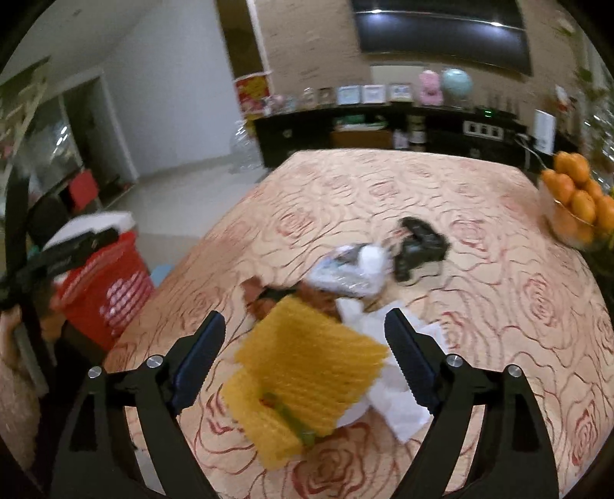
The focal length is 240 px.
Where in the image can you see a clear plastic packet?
[349,269]

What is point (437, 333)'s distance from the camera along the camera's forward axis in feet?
0.565

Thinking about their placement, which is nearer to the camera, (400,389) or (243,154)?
(400,389)

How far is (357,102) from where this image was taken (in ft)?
3.728

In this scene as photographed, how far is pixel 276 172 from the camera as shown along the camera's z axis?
0.555m

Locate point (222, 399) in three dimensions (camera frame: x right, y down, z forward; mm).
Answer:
(-72, 128, 169)

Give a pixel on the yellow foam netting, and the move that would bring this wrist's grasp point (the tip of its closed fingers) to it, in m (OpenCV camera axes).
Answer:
[307, 369], offset (0.000, 0.032, -0.002)

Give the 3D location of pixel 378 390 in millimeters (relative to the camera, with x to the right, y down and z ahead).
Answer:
(51, 95, 138)

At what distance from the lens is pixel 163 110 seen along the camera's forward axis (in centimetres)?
200.2

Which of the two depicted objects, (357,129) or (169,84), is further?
(169,84)

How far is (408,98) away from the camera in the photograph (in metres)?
1.003

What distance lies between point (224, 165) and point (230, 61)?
105.6cm

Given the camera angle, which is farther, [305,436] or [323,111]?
[323,111]

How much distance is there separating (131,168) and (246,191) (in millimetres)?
2837

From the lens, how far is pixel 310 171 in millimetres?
515

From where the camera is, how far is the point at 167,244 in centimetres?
123.4

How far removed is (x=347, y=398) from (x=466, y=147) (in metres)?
1.331

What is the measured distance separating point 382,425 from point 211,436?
0.137 meters

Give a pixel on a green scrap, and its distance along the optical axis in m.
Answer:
(292, 418), 0.122 m

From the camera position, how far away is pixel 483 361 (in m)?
0.146
